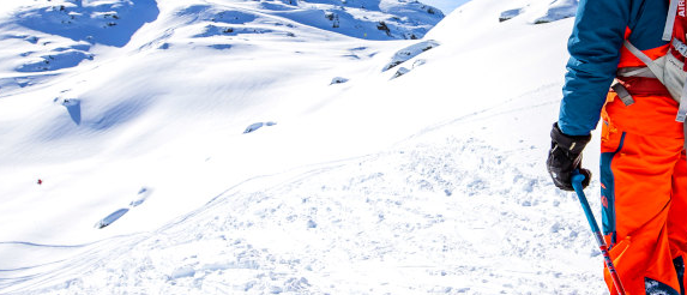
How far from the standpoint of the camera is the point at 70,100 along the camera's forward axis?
97.0 feet

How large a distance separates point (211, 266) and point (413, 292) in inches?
71.4

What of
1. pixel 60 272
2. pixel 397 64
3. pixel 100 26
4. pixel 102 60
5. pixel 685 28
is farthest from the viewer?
pixel 100 26

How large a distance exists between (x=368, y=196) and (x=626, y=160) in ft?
15.8

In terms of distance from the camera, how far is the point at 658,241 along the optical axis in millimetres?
2236

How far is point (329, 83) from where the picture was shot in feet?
89.1

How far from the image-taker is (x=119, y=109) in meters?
28.6

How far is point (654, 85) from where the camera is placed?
7.05 feet

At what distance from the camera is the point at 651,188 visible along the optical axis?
220 centimetres

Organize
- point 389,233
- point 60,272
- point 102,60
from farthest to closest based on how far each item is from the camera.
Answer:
point 102,60 → point 60,272 → point 389,233

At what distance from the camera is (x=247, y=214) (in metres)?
7.23

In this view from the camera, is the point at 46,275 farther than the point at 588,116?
Yes

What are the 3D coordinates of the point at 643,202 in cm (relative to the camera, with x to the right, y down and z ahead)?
(118, 21, 221)

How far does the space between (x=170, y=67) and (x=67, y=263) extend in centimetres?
2345

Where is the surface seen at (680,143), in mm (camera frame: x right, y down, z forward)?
(1317, -16, 2173)

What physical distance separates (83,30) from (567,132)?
58278 mm

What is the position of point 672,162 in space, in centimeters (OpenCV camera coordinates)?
(129, 6, 218)

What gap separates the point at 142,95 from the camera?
2939cm

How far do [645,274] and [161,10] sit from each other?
63.4 m

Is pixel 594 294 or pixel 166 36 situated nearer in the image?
pixel 594 294

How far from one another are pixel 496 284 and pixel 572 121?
210 centimetres

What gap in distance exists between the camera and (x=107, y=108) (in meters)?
28.7

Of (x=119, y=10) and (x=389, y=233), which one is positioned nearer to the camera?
(x=389, y=233)
